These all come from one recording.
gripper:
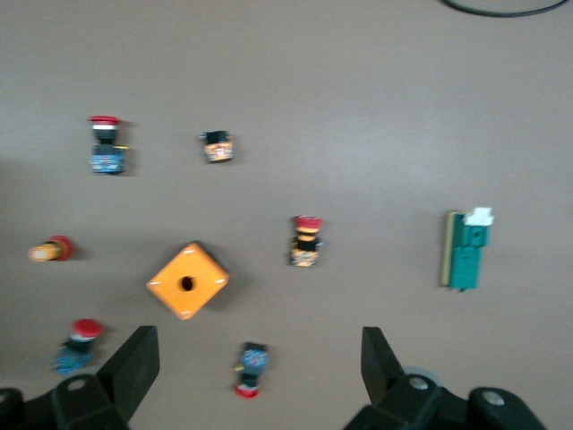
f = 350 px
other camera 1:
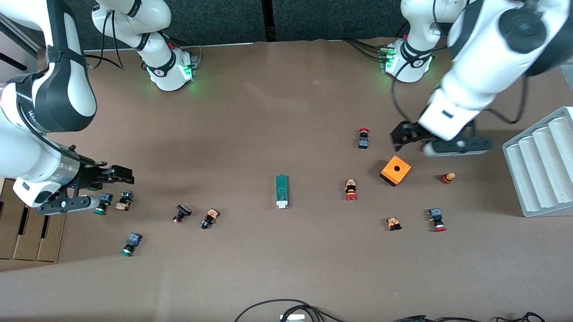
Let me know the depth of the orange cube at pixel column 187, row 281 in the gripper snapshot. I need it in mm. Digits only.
483

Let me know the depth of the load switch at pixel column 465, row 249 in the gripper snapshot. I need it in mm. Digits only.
536

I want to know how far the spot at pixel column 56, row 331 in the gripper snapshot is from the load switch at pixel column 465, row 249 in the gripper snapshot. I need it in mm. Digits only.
642

